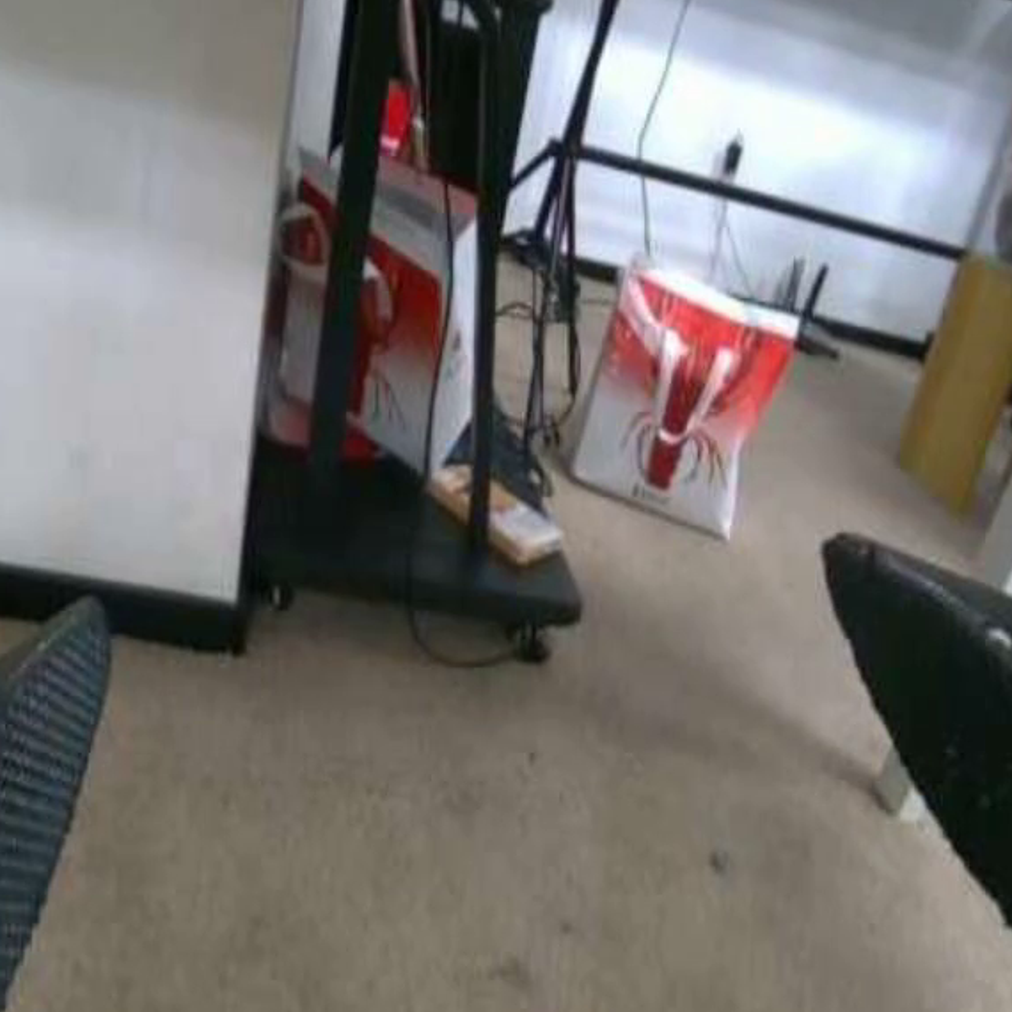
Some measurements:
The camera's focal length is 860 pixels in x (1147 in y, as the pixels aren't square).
The red-and-white bag is at a depth of 1.40 metres.
Width-wise, the red-and-white bag comes in at 0.27 metres.
Along the camera's viewing axis, the black cart is 1.07 metres out.
Measured in 3D, the distance from the black cart to the red-and-white bag is 0.58 metres.
